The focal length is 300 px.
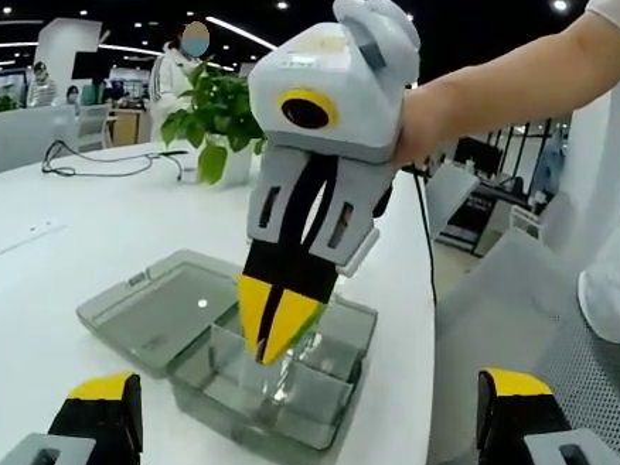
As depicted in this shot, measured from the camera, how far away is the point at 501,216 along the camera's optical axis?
248.8cm

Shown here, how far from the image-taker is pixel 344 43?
11.4cm

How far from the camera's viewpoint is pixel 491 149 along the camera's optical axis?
2.905 meters

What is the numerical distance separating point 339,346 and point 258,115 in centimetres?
22.8

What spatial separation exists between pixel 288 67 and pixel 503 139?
5382 millimetres

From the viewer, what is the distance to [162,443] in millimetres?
146

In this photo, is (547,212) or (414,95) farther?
(547,212)

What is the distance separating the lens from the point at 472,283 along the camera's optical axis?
350 mm

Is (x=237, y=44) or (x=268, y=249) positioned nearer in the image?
(x=268, y=249)

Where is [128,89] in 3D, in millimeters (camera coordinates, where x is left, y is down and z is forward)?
(3056, -2463, 3951)

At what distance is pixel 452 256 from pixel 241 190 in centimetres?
248.3

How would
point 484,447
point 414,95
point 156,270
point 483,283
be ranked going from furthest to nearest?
point 483,283
point 156,270
point 414,95
point 484,447

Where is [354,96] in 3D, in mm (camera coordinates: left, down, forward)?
(-19, -57, 115)

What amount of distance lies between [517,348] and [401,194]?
90.2 cm

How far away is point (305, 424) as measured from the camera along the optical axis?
19.0 cm

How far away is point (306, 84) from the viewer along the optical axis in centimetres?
11.5

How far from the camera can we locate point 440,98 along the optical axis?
0.202m

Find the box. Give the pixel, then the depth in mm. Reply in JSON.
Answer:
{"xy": [314, 423], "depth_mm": 193}
